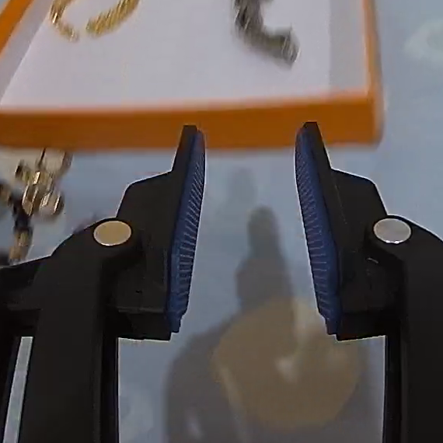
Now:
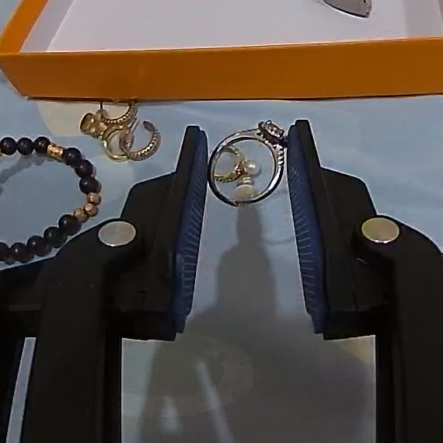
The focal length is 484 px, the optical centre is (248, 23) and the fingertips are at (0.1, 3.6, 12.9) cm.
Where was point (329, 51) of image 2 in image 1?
[246, 105]
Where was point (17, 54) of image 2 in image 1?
out of view
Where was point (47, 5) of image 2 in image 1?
out of view
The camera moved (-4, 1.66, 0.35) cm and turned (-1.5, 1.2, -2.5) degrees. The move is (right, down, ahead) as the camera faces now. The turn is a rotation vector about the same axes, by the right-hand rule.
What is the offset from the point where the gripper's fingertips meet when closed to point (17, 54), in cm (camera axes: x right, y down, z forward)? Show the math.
Same point in image 1: out of view, so can't triangulate
Depth: about 19.9 cm
Right of the camera: about -10.3 cm
Down from the camera: about 1.4 cm
From the fingertips = (right, down, depth) - fingertips = (-10.3, 1.4, 19.9) - (0.1, 3.6, 12.9) = (-10.4, -2.2, 7.0) cm
Would closing now pinch that exact spot? no
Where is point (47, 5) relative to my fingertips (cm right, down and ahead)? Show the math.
Same point in image 1: out of view, so can't triangulate
Depth: about 24.9 cm
Right of the camera: about -11.0 cm
Down from the camera: about -0.9 cm
From the fingertips = (right, down, depth) - fingertips = (-11.0, -0.9, 24.9) - (0.1, 3.6, 12.9) = (-11.1, -4.5, 12.0) cm
Would closing now pinch that exact spot? no
